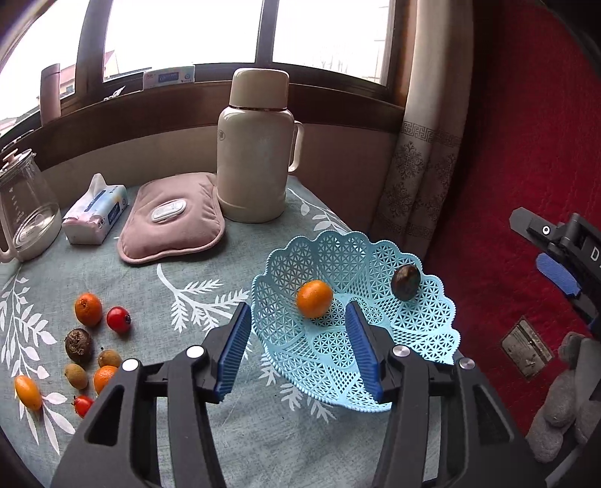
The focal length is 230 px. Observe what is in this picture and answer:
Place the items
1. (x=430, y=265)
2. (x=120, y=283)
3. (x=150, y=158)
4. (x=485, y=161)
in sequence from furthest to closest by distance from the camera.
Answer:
(x=430, y=265) > (x=485, y=161) > (x=150, y=158) > (x=120, y=283)

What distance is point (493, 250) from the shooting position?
2.164 feet

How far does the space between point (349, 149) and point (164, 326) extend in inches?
28.75

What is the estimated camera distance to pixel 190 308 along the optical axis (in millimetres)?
233

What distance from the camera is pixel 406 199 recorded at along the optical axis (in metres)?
0.798

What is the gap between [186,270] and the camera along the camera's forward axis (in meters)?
0.270

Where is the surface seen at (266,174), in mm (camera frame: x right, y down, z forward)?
(-48, -112, 341)

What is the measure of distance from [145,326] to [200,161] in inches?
17.45

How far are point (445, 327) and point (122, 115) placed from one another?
0.694m

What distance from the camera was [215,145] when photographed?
514 mm

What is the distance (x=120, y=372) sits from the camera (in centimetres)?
5.3

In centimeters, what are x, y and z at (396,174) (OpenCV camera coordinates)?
(37.4, -27.9, 79.7)

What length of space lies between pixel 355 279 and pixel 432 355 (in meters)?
0.138

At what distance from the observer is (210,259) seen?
0.953ft

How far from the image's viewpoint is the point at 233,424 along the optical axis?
15.0 cm

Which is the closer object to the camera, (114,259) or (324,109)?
(114,259)

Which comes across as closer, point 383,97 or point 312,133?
point 312,133

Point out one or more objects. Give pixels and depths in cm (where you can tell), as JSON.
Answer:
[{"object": "red shiny fruit", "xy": [118, 319], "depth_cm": 18.1}, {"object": "orange mandarin", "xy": [88, 309]}, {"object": "grey-green leaf-print tablecloth", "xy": [150, 277], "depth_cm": 24.9}]
